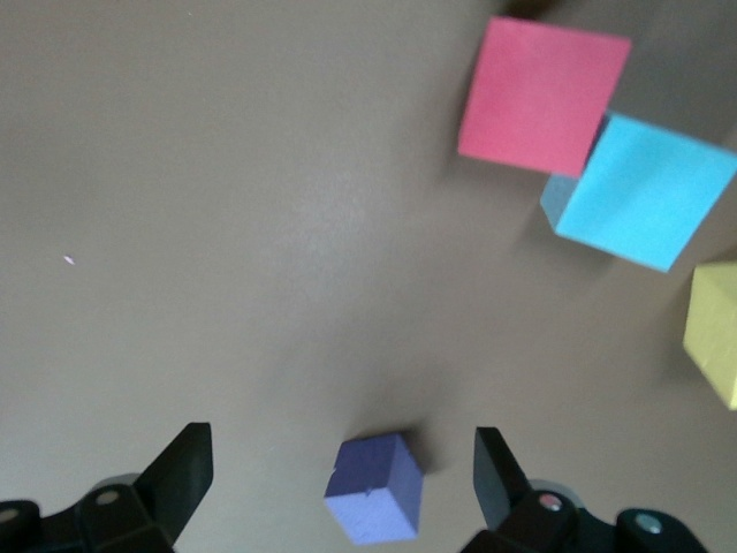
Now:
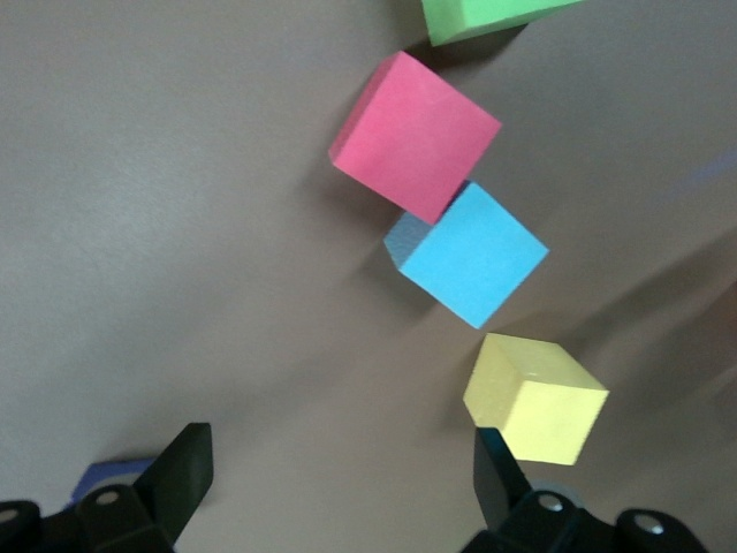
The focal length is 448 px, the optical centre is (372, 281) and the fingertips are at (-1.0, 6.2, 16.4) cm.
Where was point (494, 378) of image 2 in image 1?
[714, 318]
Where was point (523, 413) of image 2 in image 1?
out of view
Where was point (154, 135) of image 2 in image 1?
[313, 174]
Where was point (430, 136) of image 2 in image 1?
[547, 88]
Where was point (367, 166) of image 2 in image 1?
[491, 142]
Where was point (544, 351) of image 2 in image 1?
out of view
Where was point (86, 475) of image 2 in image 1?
[340, 452]
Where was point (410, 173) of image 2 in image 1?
[537, 133]
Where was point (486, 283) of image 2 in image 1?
[664, 219]
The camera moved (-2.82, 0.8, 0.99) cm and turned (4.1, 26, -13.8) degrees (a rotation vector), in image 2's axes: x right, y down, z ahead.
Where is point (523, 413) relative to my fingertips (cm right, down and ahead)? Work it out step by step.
Match in image 1: out of view, so can't triangulate
Estimated depth ≈ 27.7 cm
Right of the camera ≈ 9.5 cm
Down from the camera ≈ 8.2 cm
From the fingertips = (right, down, depth) - fingertips = (9.5, 8.2, 27.7) - (-1.0, 6.2, 16.4) = (10.5, 2.0, 11.3) cm
Between the fingers? no
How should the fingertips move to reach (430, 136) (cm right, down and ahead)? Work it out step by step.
Match in image 1: (547, 88)
Lens distortion: small
Without the rotation = (547, 88) rotated by (-4.1, -26, 13.8) degrees = (368, 158)
Disparity in x = 368 - 430 = -62 px
Pixels from centre = 368 - 372 = -4 px
Depth = (focal length * move right - pixels from centre * move ahead) / disparity = (448 * (-2.82) - (-4) * 0.99) / (-62) = (-1263.36 - (-3.96)) / (-62) = -1259.4 / (-62) = 20.3 cm
Right of the camera = (x - centre x) * depth / focal length = (430 - 372) * 20.3 / 448 = 2.6 cm
Down from the camera = (y - centre y) * depth / focal length = (136 - 281) * 20.3 / 448 = -6.6 cm
From the fingertips = (right, down, depth) - fingertips = (2.6, -6.6, 20.3) - (-1.0, 6.2, 16.4) = (3.6, -12.8, 3.9) cm
Between the fingers? no
